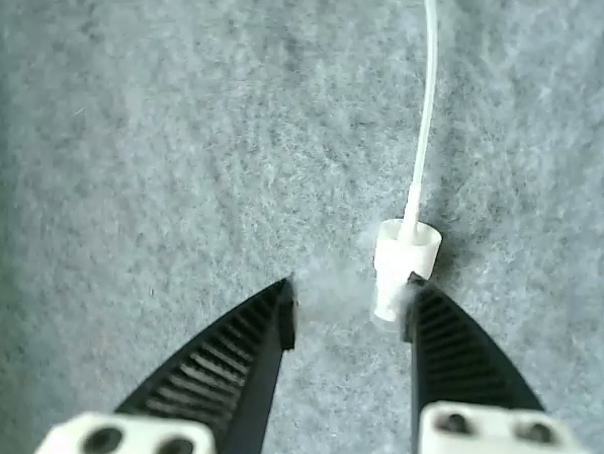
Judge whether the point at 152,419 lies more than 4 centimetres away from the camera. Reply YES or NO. YES
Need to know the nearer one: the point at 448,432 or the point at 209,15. Checking the point at 448,432 against the point at 209,15, the one with less depth is the point at 448,432.
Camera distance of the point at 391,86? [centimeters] The image puts the point at 391,86 at a depth of 16.9 centimetres.
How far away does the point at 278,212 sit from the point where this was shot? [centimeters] In camera coordinates, the point at 278,212 has a depth of 20.4 centimetres.
